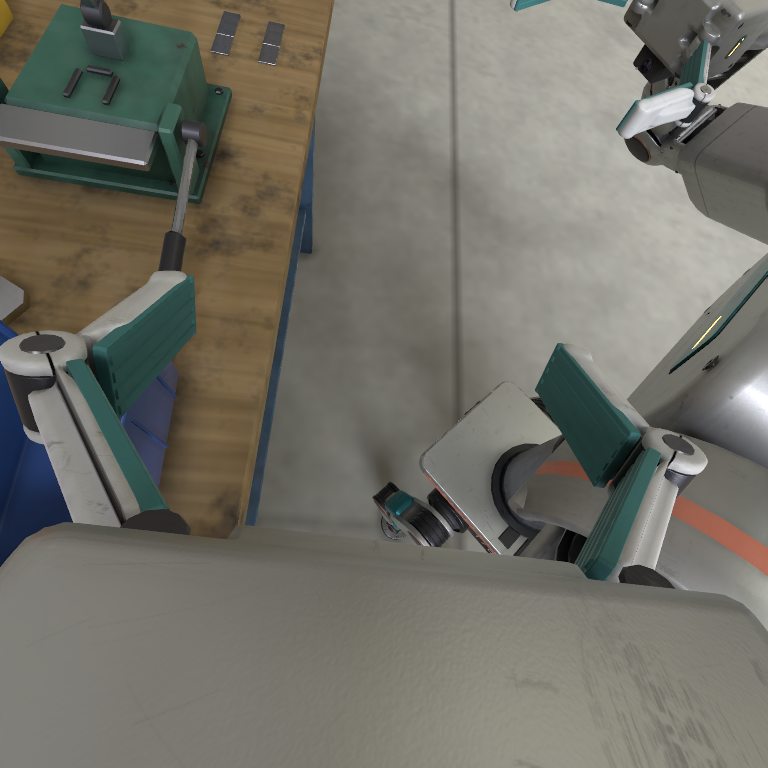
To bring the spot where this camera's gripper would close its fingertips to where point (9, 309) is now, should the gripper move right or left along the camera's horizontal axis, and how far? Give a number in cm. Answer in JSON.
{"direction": "left", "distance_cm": 43.7}

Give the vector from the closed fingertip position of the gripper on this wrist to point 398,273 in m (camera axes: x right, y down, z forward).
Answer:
(0.061, -0.429, 1.530)

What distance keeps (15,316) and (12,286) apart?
37 mm

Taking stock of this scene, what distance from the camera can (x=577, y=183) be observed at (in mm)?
2089

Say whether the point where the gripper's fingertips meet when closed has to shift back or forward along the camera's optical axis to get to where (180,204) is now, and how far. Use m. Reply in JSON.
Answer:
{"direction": "forward", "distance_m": 0.328}

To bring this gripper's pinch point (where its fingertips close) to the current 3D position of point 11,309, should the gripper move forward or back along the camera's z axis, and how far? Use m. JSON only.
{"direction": "forward", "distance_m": 0.319}

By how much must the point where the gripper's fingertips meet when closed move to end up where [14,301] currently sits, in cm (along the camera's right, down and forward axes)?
(-43.5, -7.8, 32.4)

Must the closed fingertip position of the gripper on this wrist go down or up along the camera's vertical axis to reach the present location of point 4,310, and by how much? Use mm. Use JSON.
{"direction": "up", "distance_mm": 66}

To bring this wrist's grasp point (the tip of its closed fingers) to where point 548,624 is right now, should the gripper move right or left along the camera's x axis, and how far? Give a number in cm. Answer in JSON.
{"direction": "right", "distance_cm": 2.1}

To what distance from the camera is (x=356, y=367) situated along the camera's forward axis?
1.516m

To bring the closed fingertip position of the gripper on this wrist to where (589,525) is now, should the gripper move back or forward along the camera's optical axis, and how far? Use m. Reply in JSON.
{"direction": "forward", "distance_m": 0.045}

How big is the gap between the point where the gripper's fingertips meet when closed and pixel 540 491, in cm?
15.2

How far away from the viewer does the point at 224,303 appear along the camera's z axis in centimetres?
55.3

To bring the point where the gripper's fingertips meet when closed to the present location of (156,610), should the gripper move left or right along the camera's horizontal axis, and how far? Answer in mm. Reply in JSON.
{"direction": "left", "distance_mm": 21}

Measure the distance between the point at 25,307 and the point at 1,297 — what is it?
0.99 inches

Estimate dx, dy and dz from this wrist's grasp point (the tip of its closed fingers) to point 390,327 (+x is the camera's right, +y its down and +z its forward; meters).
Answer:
(0.027, -0.197, 1.431)

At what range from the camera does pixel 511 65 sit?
93.11 inches

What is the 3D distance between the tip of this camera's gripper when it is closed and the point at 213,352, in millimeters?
413

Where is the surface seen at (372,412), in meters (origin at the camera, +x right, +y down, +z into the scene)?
(-0.040, 0.100, 1.463)

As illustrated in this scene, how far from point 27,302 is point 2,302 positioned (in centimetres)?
2.3
